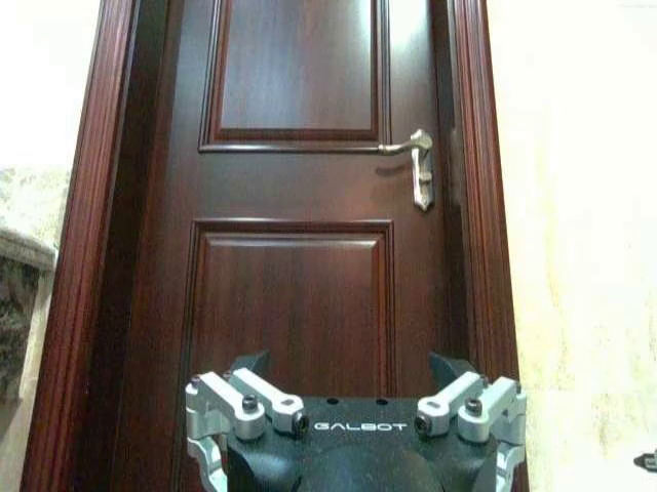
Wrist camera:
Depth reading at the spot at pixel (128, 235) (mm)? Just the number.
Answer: 675
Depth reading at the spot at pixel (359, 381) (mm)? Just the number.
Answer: 664
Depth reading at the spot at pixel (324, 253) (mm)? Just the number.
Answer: 715
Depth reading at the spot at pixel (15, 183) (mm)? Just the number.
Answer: 622
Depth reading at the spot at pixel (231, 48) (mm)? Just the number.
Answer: 820
